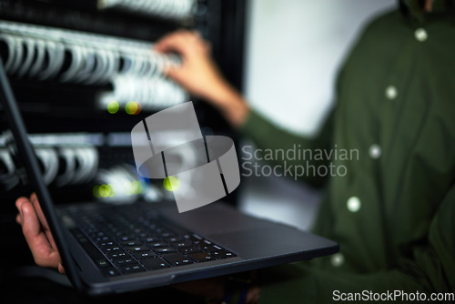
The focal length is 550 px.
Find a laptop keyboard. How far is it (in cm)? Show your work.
Location: (137, 239)
Opposite edges: (72, 228), (234, 256)
Size in the image = sqrt((234 - 72)^2 + (256 - 228)^2) = 164 px
Real size ≈ 20.0 cm
Distance = focal length * real size / size in the image = 550 * 20.0 / 164 = 67.1 cm
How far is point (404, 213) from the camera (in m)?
0.87
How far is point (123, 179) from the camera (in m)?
0.95
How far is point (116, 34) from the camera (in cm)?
93.4
